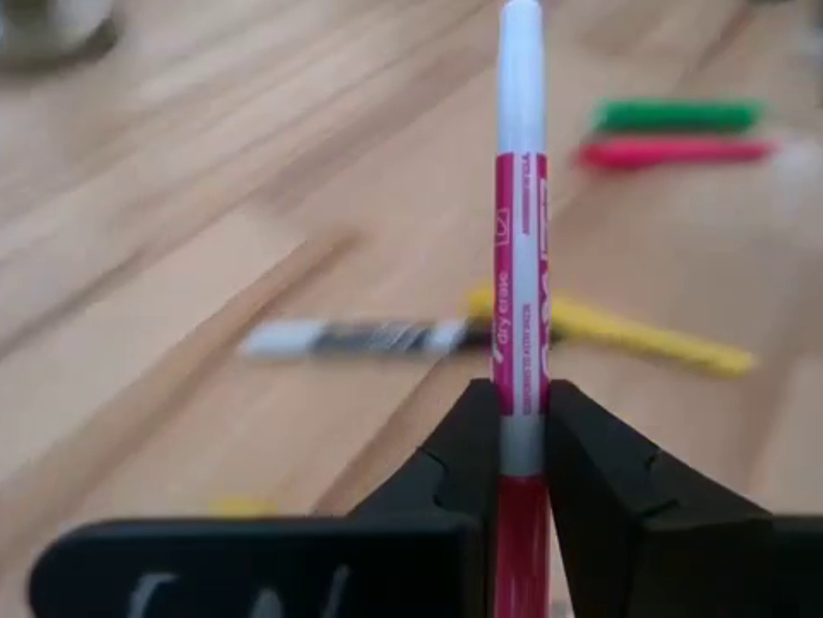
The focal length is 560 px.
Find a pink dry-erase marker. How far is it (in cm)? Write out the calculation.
Location: (520, 225)
Edge pixels: (494, 308), (549, 309)
Apparent size = √((549 − 494)² + (309 − 308)²) = 55 px
Real size ≈ 1.0 cm
Depth = focal length × real size ÷ apparent size = 560 × 1.0 ÷ 55 = 10.2 cm
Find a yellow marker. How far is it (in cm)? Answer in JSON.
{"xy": [642, 337], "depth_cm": 26.4}
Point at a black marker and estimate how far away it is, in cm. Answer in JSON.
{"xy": [359, 337], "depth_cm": 24.6}
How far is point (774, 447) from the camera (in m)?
0.245
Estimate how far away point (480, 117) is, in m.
0.341
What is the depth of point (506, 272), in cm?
10.2
